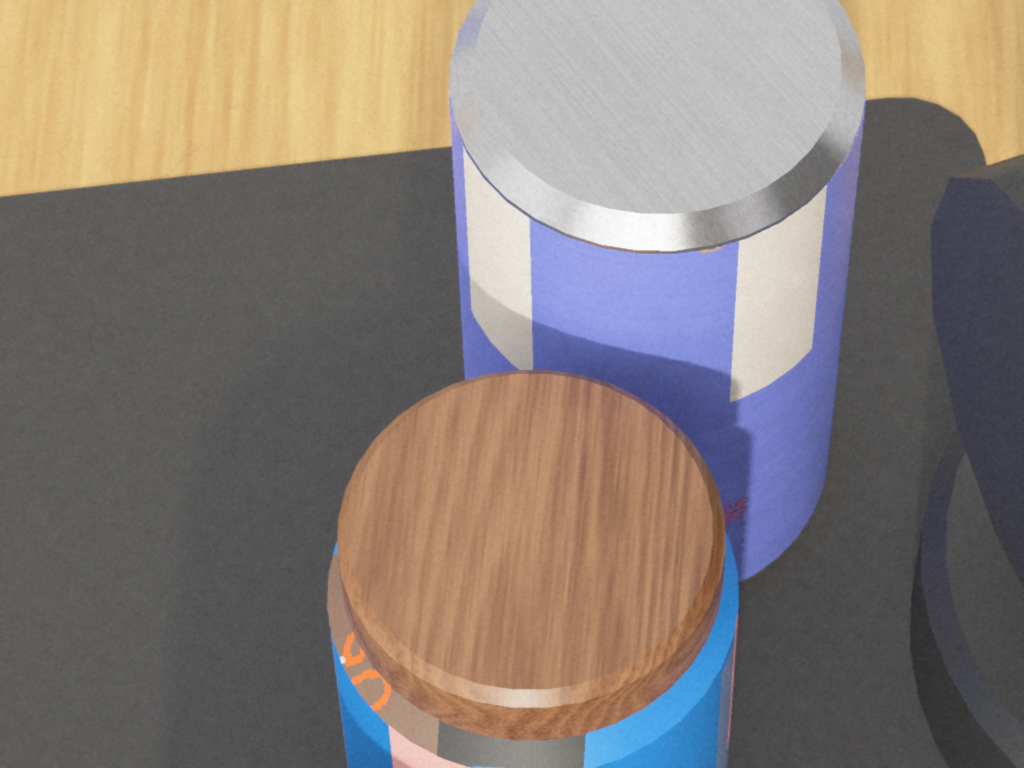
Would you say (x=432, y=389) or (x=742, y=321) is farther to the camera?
(x=432, y=389)

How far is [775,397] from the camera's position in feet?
2.038

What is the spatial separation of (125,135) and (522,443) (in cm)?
17.9

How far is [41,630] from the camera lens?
0.673m

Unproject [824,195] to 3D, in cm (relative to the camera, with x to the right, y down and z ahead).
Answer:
(4.9, -2.9, 58.1)

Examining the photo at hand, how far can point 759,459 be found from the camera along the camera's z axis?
0.635m

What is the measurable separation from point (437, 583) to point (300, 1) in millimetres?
212

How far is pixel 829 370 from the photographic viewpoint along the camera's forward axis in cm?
63.8

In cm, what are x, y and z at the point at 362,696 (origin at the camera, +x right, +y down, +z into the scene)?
(-2.3, 4.9, 58.1)

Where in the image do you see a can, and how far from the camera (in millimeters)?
[668,221], 571 millimeters

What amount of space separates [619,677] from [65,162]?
216 millimetres

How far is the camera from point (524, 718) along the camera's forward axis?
56.2 centimetres

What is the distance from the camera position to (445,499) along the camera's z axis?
576 millimetres

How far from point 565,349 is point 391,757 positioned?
0.072 meters

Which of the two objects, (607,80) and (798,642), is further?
(798,642)

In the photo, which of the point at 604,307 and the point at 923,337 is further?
the point at 923,337

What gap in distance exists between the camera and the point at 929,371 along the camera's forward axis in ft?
2.292

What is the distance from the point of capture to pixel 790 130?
22.78 inches
